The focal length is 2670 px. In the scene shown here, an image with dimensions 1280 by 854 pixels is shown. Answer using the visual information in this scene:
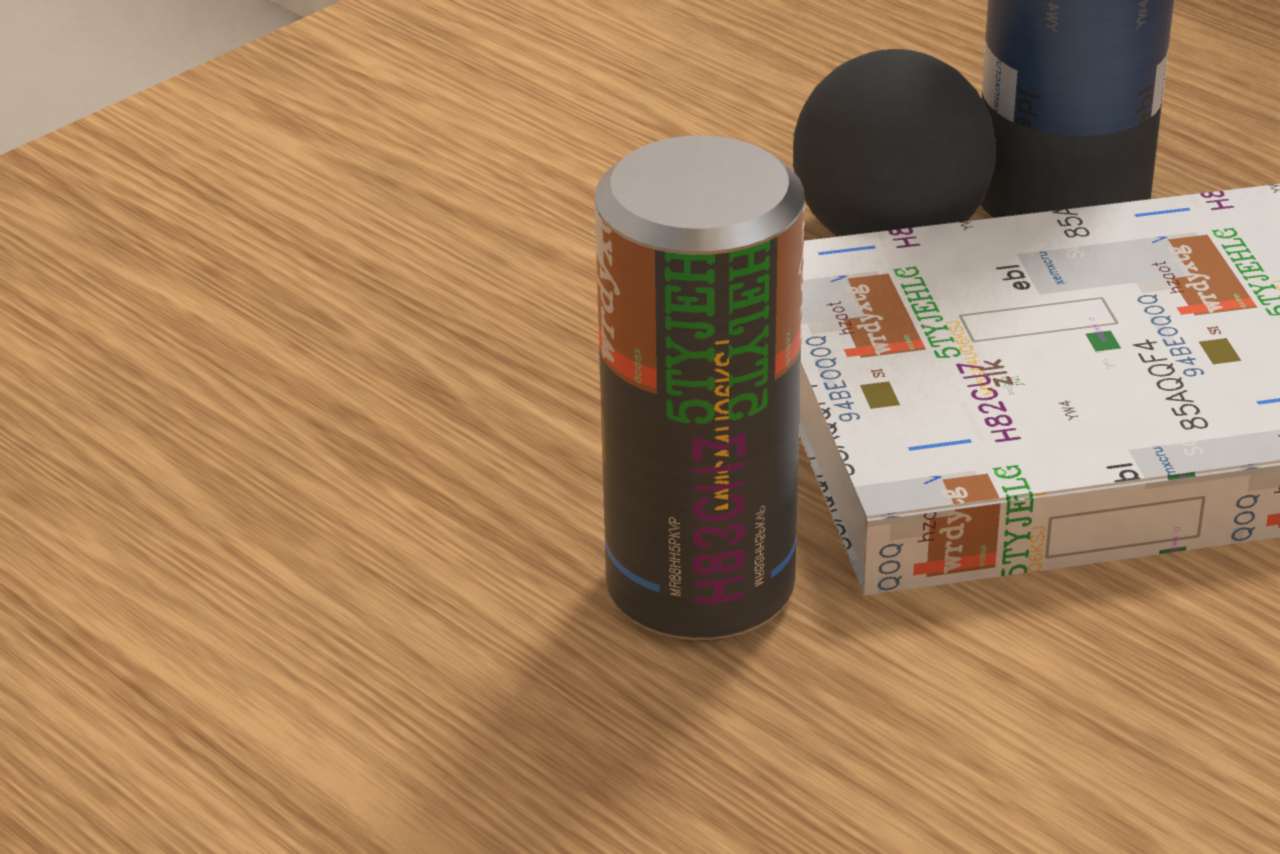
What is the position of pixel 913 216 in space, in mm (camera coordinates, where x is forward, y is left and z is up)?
(854, -88, 67)

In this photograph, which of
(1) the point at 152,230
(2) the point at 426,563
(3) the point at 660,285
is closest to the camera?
(3) the point at 660,285

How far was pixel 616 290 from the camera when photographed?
2.208ft

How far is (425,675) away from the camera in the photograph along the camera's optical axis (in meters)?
0.725

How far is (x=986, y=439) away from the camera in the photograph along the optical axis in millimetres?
760

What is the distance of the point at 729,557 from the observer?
2.336 ft

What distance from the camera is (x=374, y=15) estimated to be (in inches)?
40.60

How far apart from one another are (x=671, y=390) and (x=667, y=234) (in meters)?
0.045

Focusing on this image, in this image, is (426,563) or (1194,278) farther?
(1194,278)

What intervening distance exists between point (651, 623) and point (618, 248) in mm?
118

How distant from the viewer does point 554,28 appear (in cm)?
102.0

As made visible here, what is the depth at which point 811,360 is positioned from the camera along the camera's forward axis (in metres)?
0.793

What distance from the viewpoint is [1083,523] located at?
74.9 centimetres

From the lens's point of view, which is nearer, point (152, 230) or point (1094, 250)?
point (1094, 250)

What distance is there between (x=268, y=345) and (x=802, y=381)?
17.5 cm

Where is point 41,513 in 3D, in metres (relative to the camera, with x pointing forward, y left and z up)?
(0.784, 0.176, -0.025)

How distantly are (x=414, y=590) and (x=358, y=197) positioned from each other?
0.214 m
